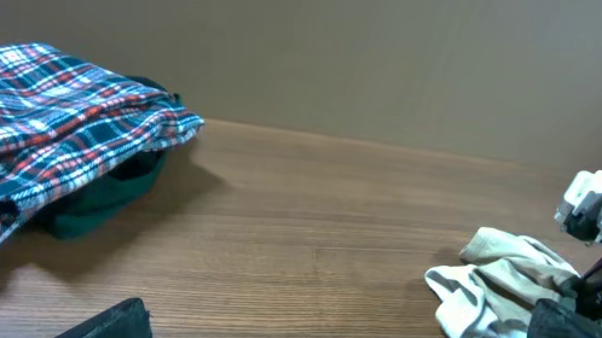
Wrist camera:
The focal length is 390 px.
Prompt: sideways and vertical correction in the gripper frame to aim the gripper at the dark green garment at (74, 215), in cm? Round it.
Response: 23 centimetres left, then 10 centimetres down

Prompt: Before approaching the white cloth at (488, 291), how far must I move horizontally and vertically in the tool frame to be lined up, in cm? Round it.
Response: 13 centimetres right, then 18 centimetres down

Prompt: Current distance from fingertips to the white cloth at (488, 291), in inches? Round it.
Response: ~12 inches

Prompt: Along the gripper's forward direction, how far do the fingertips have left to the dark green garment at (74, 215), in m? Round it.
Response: ~0.21 metres

